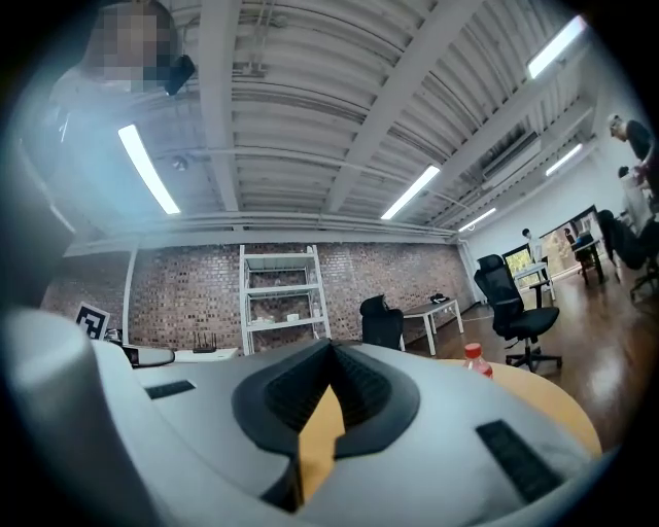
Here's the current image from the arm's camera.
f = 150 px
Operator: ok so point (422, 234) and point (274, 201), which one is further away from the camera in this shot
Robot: Point (422, 234).
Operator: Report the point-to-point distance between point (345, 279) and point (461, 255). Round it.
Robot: 4.5m.
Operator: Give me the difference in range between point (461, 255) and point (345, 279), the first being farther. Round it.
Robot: 1.7m.
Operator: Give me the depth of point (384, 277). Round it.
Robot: 3.0m.
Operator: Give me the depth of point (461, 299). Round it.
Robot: 3.7m.
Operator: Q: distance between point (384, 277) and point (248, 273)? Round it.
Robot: 2.4m.
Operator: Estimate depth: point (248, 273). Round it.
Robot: 2.1m.
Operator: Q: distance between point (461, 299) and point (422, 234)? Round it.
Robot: 2.2m.
